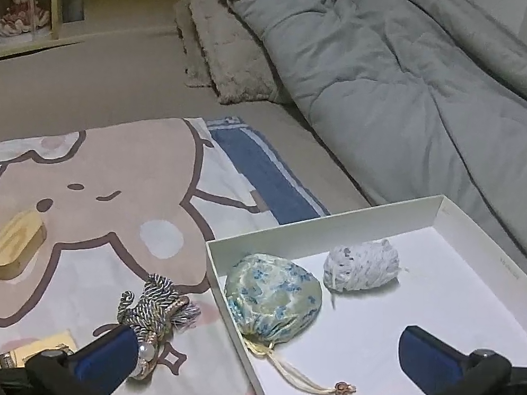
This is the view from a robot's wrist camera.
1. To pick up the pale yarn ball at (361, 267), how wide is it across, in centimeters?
4.7
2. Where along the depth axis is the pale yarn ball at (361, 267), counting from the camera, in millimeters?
379
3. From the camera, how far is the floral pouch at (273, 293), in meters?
0.355
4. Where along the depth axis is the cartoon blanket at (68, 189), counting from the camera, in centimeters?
46.8
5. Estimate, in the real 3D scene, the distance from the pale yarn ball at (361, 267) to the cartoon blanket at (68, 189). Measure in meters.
0.375
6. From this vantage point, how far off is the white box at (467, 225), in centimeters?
44.6
